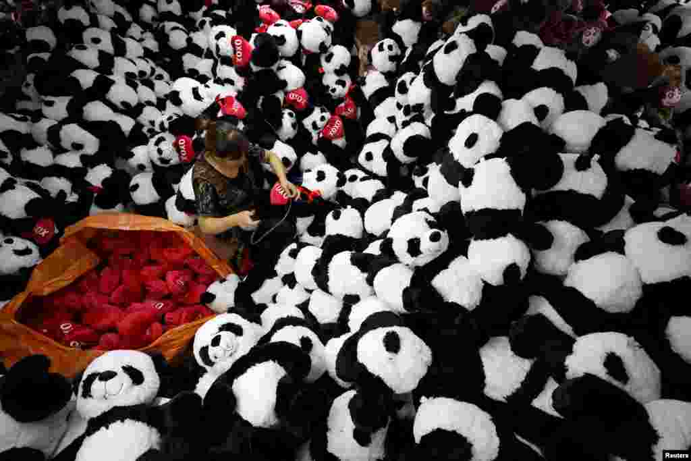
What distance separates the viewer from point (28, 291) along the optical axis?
1.67 m

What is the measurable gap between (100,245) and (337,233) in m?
1.38

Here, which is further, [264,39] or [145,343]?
[264,39]

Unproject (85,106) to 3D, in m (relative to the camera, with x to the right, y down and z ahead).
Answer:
(-1.56, -0.74, 2.16)

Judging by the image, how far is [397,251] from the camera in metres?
1.17

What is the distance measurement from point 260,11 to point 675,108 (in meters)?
2.55

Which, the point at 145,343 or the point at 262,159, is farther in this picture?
the point at 262,159

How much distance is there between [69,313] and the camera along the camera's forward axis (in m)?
1.81

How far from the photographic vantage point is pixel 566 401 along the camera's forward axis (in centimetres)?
71

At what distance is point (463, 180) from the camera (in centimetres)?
99

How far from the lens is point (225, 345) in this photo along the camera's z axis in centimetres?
123

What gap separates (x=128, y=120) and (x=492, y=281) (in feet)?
7.70

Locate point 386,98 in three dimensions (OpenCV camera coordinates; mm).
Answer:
(253, -818, 2230)

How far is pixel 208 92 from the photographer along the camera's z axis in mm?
2430

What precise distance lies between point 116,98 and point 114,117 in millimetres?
145

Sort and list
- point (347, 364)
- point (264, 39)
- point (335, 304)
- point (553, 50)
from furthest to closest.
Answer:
1. point (264, 39)
2. point (335, 304)
3. point (553, 50)
4. point (347, 364)

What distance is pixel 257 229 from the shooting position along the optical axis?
2.01m

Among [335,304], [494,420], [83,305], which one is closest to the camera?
[494,420]

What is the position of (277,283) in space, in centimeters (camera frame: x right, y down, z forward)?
(-35, 27, 185)

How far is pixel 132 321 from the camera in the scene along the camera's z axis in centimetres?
170

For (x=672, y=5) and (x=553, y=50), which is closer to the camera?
(x=553, y=50)

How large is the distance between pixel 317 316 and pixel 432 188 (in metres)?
0.72

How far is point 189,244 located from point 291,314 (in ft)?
2.78
